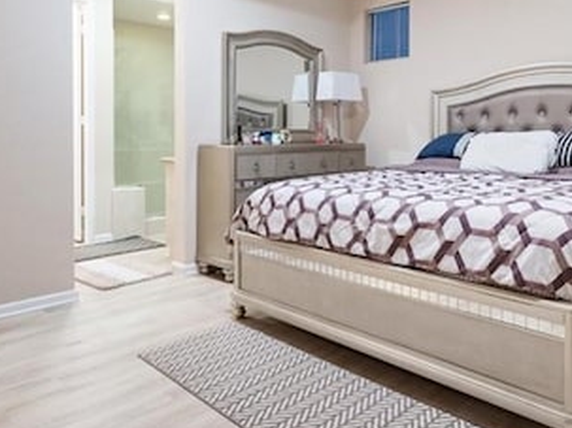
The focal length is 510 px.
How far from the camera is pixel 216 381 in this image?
7.12 feet

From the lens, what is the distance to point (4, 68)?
286cm

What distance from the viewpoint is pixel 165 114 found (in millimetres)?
5735

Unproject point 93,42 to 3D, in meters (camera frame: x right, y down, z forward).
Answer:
(-1.71, -1.55, 4.57)

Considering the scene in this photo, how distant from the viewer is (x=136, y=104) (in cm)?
544

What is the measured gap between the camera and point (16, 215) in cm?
300

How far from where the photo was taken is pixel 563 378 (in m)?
1.56

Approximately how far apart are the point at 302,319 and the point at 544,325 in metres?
1.14

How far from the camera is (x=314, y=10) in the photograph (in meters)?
4.35

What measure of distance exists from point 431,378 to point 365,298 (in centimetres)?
40

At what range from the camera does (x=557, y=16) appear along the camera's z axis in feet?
10.8

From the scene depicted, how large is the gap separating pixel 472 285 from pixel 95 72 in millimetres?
4040

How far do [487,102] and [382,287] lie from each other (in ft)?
7.51

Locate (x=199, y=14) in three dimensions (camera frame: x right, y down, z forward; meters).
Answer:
(-0.62, -1.46, 3.62)

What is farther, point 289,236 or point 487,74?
point 487,74

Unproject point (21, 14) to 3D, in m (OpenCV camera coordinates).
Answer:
(-1.47, -1.13, 2.88)

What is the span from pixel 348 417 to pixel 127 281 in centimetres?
215

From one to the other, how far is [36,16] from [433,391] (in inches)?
112

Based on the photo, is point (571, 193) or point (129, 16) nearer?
point (571, 193)

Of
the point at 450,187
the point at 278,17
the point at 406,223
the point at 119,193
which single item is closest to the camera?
the point at 406,223

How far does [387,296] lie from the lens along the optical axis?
2.06 meters

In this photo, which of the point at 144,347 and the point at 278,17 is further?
the point at 278,17

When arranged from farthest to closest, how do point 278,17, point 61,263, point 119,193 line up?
point 119,193
point 278,17
point 61,263
